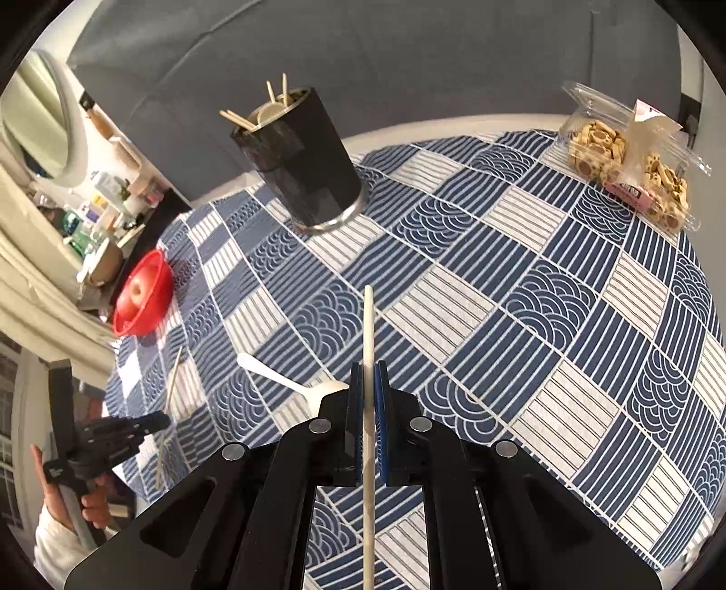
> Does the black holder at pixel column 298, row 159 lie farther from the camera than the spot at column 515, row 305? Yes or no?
Yes
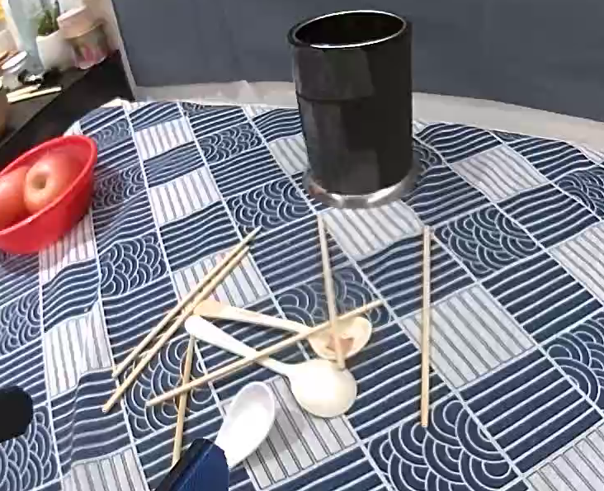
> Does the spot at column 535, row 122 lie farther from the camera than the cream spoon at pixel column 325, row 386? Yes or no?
Yes
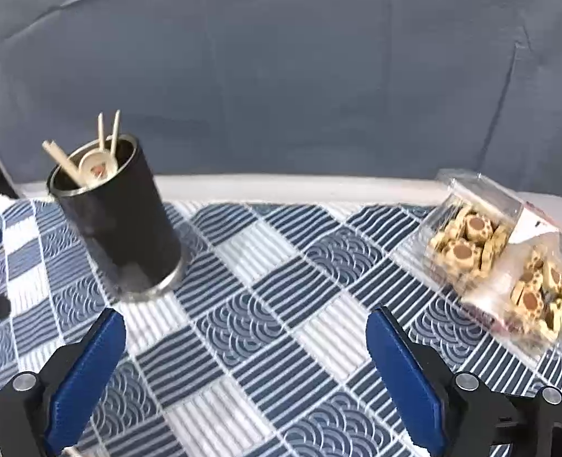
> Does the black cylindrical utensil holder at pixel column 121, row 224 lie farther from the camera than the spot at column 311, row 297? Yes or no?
No
